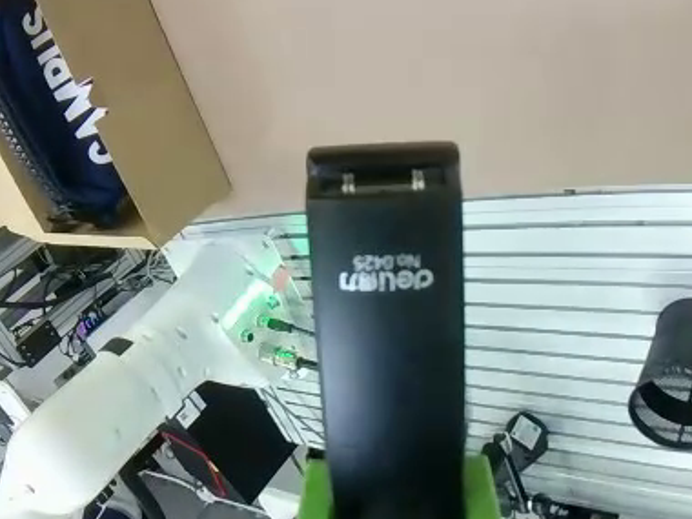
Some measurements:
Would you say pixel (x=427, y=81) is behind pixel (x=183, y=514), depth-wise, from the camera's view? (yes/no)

no

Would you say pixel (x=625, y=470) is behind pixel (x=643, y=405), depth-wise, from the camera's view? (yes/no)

yes

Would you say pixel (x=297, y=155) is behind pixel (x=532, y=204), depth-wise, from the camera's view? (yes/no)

no

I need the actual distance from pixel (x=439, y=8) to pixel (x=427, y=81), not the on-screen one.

roughly 4.6cm

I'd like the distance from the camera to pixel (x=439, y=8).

roughly 32.9cm

